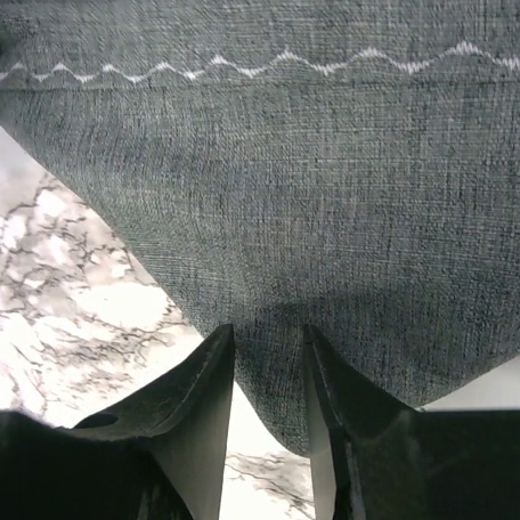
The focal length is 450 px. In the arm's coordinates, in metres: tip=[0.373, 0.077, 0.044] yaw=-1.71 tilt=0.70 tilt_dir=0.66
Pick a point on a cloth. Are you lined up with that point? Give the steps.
Cloth: at (408, 177)
Where the gripper would land if lowered straight down: (275, 329)
Error right in the image ≈ 0.037 m
Error up in the image ≈ 0.053 m
Image right, in the arm's axes = (cos(yaw), sin(yaw)) = (cos(-1.71), sin(-1.71)) = (-0.139, -0.990)
Image up, in the arm's axes = (-sin(yaw), cos(yaw)) = (0.990, -0.139)
Move = error right × image right + error up × image up = 0.037 × (-0.139, -0.990) + 0.053 × (0.990, -0.139) = (0.047, -0.044) m
Target = tip + move = (0.373, 0.077) + (0.047, -0.044) = (0.420, 0.033) m
Length of the move = √(0.047² + (-0.044)²) = 0.064 m
Lined up (within 0.02 m)? 0.064 ≥ 0.02, so no
